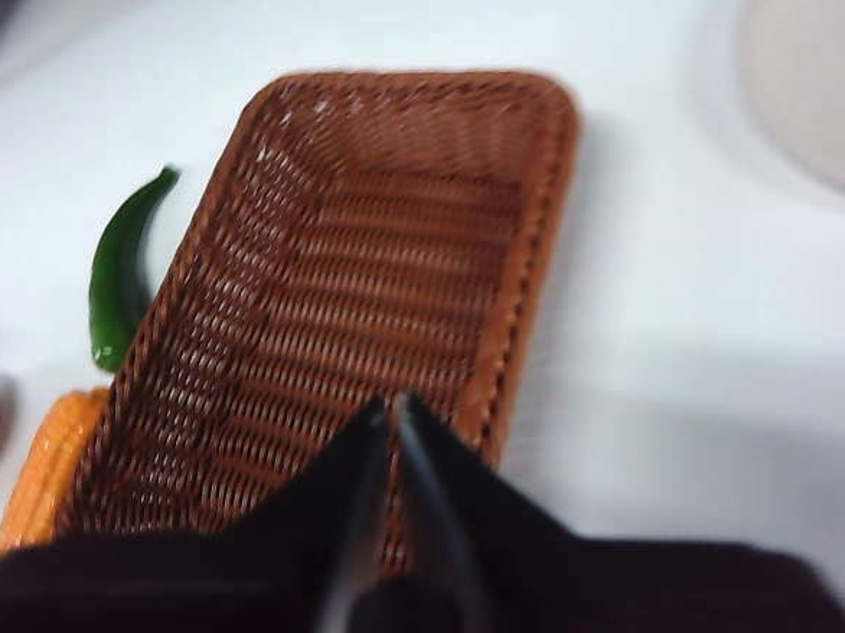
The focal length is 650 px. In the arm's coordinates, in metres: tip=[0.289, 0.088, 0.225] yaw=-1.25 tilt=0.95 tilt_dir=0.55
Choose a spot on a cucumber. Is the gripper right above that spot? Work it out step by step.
Cucumber: at (117, 279)
Going straight down, the gripper lands at: (526, 580)
Offset right in the picture: about -0.238 m
Offset up in the picture: about 0.178 m
Picture right, in the arm's axes = (cos(yaw), sin(yaw)) = (cos(-1.25), sin(-1.25)) = (0.315, -0.949)
Picture up, in the arm's axes = (-sin(yaw), cos(yaw)) = (0.949, 0.315)
Move = offset right * picture right + offset up * picture up = -0.238 * (0.315, -0.949) + 0.178 * (0.949, 0.315) = (0.094, 0.282) m
New position = tip + move = (0.289, 0.088) + (0.094, 0.282) = (0.383, 0.370) m
Distance to move = sqrt(0.094^2 + 0.282^2) = 0.297 m
Lined up (within 0.02 m)? 0.297 >= 0.02, so no
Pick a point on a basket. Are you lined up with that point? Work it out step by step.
Basket: at (369, 289)
Going straight down, the gripper lands at: (526, 580)
Offset right in the picture: about -0.069 m
Offset up in the picture: about 0.146 m
Picture right, in the arm's axes = (cos(yaw), sin(yaw)) = (cos(-1.25), sin(-1.25)) = (0.315, -0.949)
Picture up, in the arm's axes = (-sin(yaw), cos(yaw)) = (0.949, 0.315)
Move = offset right * picture right + offset up * picture up = -0.069 * (0.315, -0.949) + 0.146 * (0.949, 0.315) = (0.117, 0.111) m
New position = tip + move = (0.289, 0.088) + (0.117, 0.111) = (0.406, 0.199) m
Distance to move = sqrt(0.117^2 + 0.111^2) = 0.161 m
Lined up (within 0.02 m)? 0.161 >= 0.02, so no
